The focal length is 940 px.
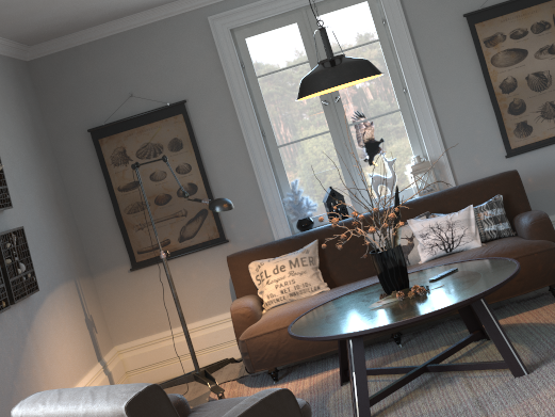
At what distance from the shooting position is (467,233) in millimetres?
6256

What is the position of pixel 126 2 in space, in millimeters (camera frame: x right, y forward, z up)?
(-1064, 6596, 1446)

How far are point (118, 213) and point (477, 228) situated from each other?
2732 millimetres

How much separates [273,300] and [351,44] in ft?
6.90

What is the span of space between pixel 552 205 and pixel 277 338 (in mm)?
2542

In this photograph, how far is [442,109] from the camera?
7.14 meters

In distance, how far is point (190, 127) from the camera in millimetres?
7201

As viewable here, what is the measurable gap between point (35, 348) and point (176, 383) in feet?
3.29

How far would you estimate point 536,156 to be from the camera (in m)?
7.13

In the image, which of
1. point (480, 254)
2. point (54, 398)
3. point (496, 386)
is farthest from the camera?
point (480, 254)

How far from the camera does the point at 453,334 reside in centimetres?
595

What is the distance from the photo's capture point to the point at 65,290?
6613 mm

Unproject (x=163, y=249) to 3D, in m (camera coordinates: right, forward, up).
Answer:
(-0.87, 7.29, -0.31)

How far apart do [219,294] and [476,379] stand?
2.83m

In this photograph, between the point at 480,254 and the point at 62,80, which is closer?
the point at 480,254

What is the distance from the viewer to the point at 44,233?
21.4 ft

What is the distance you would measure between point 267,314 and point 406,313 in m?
1.69

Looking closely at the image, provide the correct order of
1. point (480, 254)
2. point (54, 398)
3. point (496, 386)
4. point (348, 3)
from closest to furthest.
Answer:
point (54, 398) → point (496, 386) → point (480, 254) → point (348, 3)

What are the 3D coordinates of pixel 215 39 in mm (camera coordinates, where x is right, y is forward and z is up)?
(-470, 7137, 1281)

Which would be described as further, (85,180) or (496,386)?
(85,180)

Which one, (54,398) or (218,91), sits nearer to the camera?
(54,398)

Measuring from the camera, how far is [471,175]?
7.16 m

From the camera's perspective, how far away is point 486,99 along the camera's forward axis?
7115mm
